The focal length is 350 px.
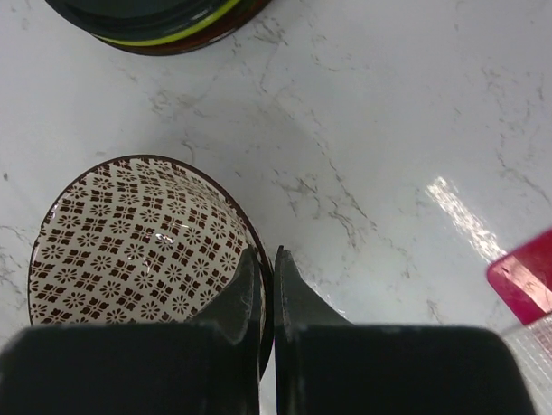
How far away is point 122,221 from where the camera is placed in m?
0.176

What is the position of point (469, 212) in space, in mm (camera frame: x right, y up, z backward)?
(88, -2, -159)

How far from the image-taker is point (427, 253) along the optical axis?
0.167 metres

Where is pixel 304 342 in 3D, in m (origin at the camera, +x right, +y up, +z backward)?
(0.003, -0.013, -0.034)

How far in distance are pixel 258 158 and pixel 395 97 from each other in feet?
0.235

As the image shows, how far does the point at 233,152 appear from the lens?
186 millimetres

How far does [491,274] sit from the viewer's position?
0.525ft

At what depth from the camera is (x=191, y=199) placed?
173 mm

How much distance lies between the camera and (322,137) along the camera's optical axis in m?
0.172

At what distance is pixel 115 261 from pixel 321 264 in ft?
0.346

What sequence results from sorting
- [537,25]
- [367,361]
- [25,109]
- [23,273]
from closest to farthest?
1. [367,361]
2. [537,25]
3. [25,109]
4. [23,273]

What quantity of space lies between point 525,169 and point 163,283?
0.179 m

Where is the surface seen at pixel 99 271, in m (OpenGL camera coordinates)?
(-0.088, -0.032, -0.175)

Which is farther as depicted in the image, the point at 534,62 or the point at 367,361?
the point at 534,62

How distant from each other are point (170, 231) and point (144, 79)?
3.36 inches

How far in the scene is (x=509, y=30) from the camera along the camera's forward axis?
0.143 metres

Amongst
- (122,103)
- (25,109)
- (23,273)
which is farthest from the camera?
(23,273)

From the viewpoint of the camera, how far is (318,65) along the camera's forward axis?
6.56 inches

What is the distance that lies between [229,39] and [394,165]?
10.3 centimetres

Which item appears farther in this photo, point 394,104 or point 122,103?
point 122,103

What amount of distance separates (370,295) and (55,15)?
0.237 metres

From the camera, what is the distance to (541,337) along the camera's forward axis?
15.8 cm
